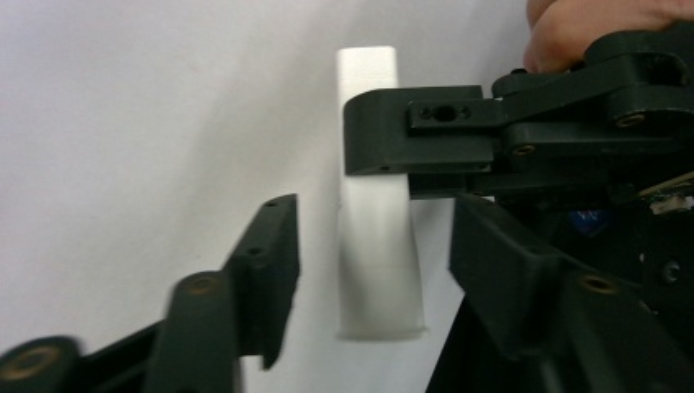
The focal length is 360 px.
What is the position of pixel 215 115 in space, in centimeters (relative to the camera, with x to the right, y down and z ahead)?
(-6.6, -4.1, 17.8)

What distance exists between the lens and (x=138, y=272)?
167mm

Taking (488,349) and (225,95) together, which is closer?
(225,95)

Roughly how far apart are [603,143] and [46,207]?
0.212 meters

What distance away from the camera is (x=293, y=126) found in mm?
188

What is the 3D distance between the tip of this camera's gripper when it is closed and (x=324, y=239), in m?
0.081

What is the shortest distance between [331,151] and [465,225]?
11.0 centimetres

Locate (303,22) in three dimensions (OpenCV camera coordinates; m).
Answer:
(-0.023, -0.094, 0.191)

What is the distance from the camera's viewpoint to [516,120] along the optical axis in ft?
0.302

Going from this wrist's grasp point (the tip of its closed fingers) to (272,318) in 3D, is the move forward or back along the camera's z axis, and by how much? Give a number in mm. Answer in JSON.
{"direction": "back", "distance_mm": 39}

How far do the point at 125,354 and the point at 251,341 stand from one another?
2.3cm

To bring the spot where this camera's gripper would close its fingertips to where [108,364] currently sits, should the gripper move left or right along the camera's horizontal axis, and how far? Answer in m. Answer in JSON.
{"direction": "left", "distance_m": 0.050}

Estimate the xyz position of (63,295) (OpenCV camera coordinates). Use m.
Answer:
(-0.128, 0.044, 0.158)

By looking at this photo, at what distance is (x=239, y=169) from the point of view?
0.180 m

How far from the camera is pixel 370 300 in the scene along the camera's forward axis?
0.106 metres

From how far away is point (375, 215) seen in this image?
0.356 ft

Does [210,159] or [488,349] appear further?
[488,349]

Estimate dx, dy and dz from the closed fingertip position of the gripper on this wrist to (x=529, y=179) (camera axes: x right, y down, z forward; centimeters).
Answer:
(5.0, -1.3, 0.3)

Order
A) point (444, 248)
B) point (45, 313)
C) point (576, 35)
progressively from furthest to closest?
point (444, 248) → point (45, 313) → point (576, 35)

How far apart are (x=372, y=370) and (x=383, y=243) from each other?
0.391 feet

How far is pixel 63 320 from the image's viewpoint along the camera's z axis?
158 mm

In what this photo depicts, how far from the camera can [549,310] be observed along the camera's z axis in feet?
0.230

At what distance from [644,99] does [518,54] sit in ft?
0.558

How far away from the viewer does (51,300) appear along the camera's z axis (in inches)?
6.19

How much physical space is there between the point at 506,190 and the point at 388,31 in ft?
0.418

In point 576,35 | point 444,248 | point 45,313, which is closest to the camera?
point 576,35
